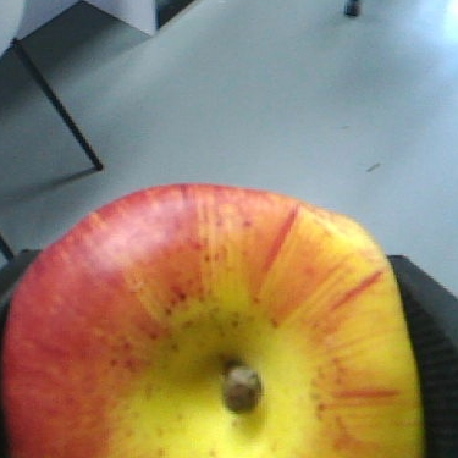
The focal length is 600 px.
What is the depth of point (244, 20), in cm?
206.4
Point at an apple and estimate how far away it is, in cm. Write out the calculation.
Pixel: (203, 320)
Edge pixels: (7, 321), (404, 321)
Apparent size = 404 - 7 = 397 px
Real size: about 6.1 cm
Depth = focal length * real size / apparent size = 600 * 6.1 / 397 = 9.2 cm
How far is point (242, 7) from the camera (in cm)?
211.0
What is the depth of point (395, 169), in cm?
165.7
